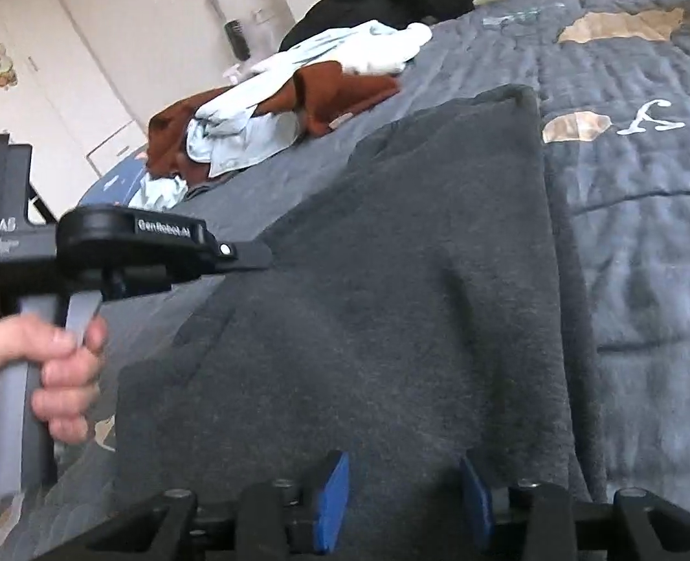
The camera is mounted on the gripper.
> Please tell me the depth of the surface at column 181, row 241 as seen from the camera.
The picture puts the surface at column 181, row 241 at a depth of 24.8cm.
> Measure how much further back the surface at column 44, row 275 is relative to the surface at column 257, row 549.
The difference in camera distance, the surface at column 44, row 275 minus the surface at column 257, row 549, is 15.2cm.
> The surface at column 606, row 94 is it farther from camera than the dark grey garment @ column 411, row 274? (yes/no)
Yes
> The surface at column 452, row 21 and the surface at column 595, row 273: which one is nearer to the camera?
For the surface at column 452, row 21 versus the surface at column 595, row 273, closer to the camera is the surface at column 595, row 273.
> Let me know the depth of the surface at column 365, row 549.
From where the picture was taken, the surface at column 365, row 549 is about 12.5cm away.
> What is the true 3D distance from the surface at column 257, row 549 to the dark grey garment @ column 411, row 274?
From the surface at column 257, row 549 to the dark grey garment @ column 411, row 274 it is 15.7cm.
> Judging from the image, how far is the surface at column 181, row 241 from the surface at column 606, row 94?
A string stretched from the surface at column 181, row 241 to the surface at column 606, row 94 would measure 36.6cm.
